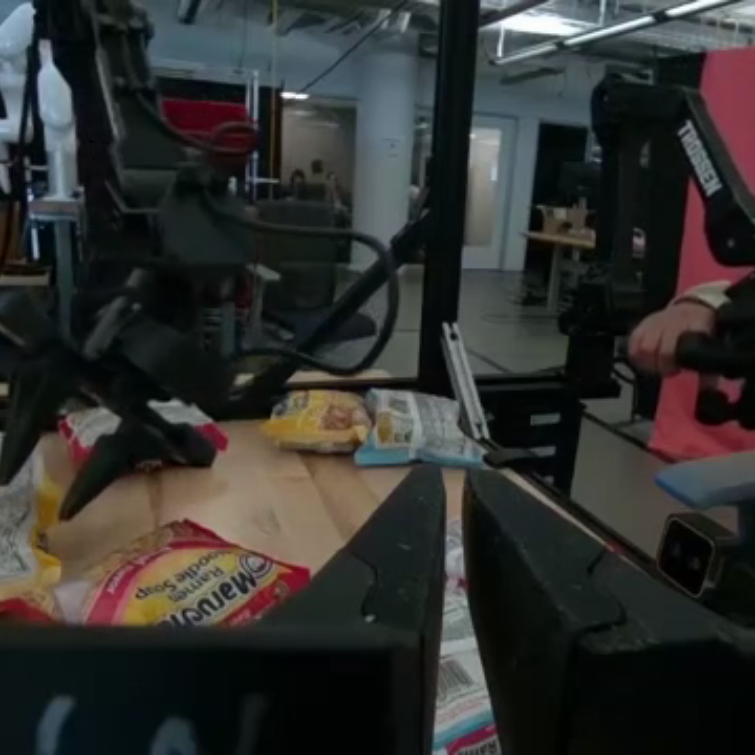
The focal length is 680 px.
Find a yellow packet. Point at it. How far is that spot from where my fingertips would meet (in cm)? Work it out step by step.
Where the fingertips would meet: pixel (464, 504), depth ~ 11.0 cm
Yellow packet: pixel (319, 422), depth ~ 68.7 cm
Forward = object depth - fingertip depth = 68.7 - 11.0 = 57.7 cm
Right of the fingertips ~ -9.3 cm
Down from the fingertips ~ 1.8 cm
Distance = sqrt(forward**2 + right**2 + down**2) = sqrt(57.7**2 + (-9.3)**2 + 1.8**2) = 58.5 cm
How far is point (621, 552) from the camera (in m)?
0.532
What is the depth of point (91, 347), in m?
0.437
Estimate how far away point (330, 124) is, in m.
4.729
